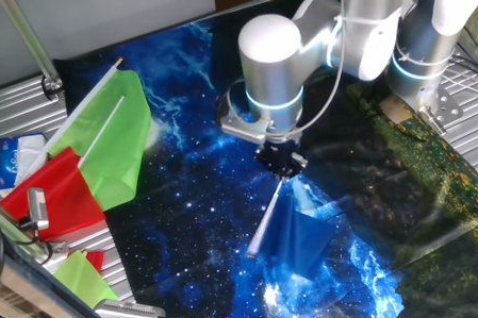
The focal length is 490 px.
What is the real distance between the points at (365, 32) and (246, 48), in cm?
18.6
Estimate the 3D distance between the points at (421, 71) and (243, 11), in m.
0.480
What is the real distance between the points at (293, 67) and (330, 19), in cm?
10.2
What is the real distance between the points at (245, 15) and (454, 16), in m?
0.424
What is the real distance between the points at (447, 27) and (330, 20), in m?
0.291
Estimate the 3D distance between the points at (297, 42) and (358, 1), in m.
0.109
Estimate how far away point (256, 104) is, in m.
0.838
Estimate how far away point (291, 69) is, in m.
0.762
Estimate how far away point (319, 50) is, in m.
0.787
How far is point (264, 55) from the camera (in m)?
0.721
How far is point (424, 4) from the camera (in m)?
0.925
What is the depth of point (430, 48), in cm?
99.7
